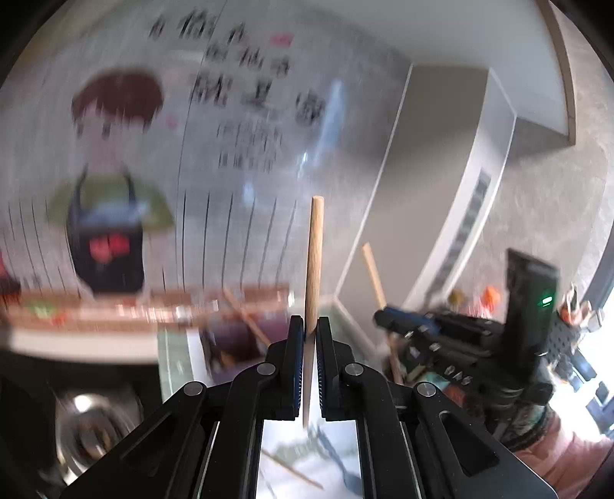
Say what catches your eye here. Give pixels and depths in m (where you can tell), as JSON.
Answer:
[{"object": "loose chopstick", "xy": [299, 473]}, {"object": "purple utensil holder", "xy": [245, 338], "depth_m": 0.395}, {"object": "wooden chopstick", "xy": [314, 261]}]

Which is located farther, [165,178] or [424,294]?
[424,294]

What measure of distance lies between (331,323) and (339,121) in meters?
0.465

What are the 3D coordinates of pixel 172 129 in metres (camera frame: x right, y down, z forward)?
(-0.200, -0.191, 0.269)

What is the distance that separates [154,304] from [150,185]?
0.240 meters

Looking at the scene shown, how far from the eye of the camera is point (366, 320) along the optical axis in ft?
1.754

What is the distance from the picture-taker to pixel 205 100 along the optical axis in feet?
0.876

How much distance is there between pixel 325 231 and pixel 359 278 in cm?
14.6

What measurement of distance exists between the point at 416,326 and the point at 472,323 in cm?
6.7

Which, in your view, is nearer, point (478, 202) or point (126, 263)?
point (126, 263)

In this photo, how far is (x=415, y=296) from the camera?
0.438m

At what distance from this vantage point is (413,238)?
1.374 feet

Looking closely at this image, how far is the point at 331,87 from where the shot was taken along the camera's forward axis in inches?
13.19

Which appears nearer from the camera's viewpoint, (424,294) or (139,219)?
(139,219)

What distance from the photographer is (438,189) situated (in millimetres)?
363

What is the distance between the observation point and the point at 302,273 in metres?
0.539

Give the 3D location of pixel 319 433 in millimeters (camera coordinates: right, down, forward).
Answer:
(22, 313, 340)

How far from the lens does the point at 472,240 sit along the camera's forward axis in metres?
0.450
